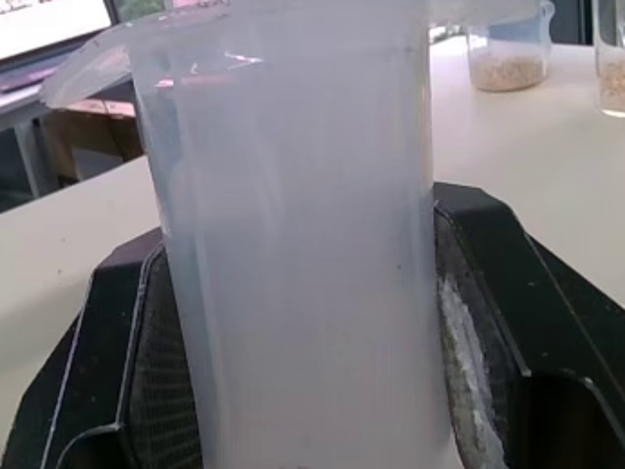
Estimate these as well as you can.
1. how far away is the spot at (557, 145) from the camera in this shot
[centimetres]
51.3cm.
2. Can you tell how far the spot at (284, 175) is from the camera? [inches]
3.0in.
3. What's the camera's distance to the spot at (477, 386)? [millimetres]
74mm.
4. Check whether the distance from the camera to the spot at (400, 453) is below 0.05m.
No.
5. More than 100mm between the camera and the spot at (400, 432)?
No.
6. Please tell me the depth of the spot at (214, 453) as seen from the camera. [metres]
0.085m.
